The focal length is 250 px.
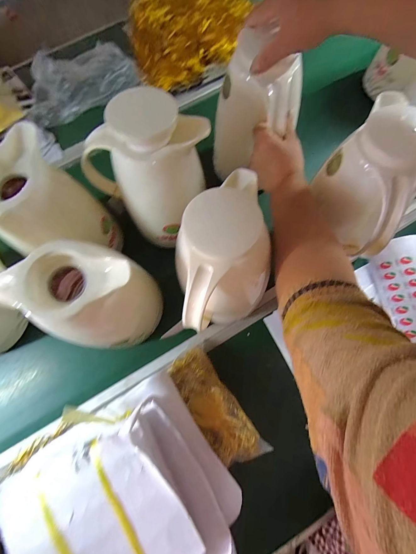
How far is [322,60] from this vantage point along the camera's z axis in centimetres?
55.0

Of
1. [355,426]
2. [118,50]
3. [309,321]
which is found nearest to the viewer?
[355,426]

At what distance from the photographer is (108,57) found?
2.106ft

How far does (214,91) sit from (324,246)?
0.567 metres

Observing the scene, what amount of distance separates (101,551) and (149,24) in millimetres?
1056

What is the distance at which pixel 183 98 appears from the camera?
650mm

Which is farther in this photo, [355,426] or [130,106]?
[130,106]

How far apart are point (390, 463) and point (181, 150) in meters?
0.360

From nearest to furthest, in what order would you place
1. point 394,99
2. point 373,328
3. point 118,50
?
point 373,328
point 394,99
point 118,50

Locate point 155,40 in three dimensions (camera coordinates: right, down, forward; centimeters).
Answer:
(-13.4, -61.0, 64.2)

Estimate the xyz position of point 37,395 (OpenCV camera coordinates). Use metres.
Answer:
(-0.332, 0.230, 0.484)

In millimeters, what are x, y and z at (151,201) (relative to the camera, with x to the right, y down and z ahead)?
(-92, -122, 403)

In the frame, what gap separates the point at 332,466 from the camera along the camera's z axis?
15.9 centimetres

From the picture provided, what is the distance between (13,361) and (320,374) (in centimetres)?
57.2

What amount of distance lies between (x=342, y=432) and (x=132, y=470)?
0.941 feet

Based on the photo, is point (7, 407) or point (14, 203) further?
point (7, 407)

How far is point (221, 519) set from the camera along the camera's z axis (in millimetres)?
332

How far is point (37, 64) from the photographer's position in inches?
22.74

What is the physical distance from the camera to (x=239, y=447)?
1.237ft

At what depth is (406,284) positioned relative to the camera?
466mm

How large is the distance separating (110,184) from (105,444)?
1.346ft

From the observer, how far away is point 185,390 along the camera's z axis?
15.65 inches
